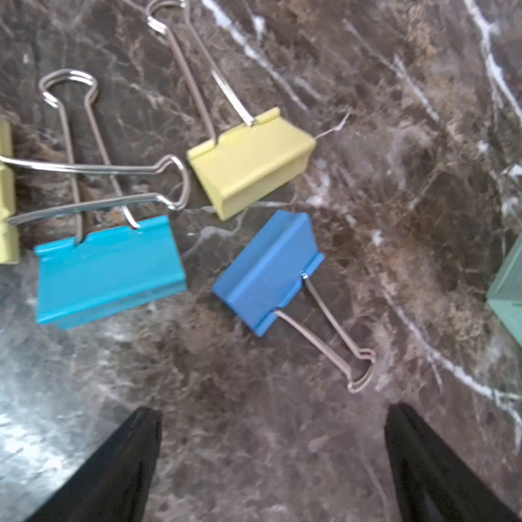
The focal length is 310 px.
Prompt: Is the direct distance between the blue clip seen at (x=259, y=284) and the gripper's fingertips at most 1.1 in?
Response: no

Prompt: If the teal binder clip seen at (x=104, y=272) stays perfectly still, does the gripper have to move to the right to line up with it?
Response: no

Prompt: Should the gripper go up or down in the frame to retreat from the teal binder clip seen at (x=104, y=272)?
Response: down

